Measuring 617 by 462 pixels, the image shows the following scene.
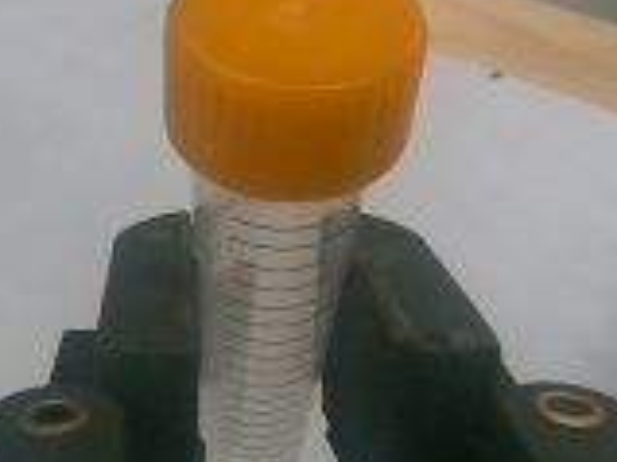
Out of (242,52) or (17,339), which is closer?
(242,52)

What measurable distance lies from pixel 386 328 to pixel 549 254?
0.219 metres

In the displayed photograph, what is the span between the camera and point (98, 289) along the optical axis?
0.864ft

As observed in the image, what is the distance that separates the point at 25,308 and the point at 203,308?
0.189 meters

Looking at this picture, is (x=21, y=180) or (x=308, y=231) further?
(x=21, y=180)

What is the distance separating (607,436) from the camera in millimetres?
72

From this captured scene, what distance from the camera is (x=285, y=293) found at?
8.0 cm

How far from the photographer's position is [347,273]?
9.2 centimetres

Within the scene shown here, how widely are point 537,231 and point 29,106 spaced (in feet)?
0.646

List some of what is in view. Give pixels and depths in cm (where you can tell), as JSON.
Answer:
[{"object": "orange cap", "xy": [292, 36], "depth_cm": 5.8}, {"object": "clear graduated tube", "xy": [261, 394]}]

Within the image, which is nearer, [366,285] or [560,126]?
[366,285]

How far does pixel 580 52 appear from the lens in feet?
1.363

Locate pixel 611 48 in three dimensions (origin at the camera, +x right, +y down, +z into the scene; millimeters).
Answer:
(138, -83, 418)

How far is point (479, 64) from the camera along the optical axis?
40.4 cm

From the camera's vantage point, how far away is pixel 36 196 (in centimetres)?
29.4

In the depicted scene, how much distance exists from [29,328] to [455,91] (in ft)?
0.636

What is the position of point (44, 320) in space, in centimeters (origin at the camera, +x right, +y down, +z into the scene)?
(-8.2, 2.8, 25.3)

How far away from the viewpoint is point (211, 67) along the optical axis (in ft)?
0.186
